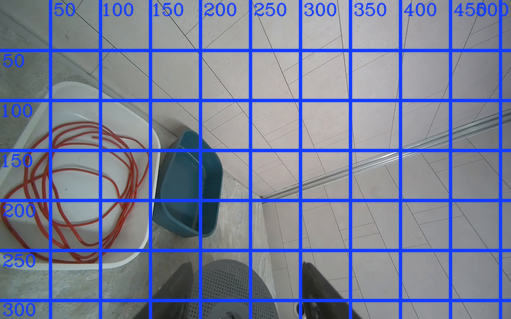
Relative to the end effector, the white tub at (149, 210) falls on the left.
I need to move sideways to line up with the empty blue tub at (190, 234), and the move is 11.4 centimeters to the left.
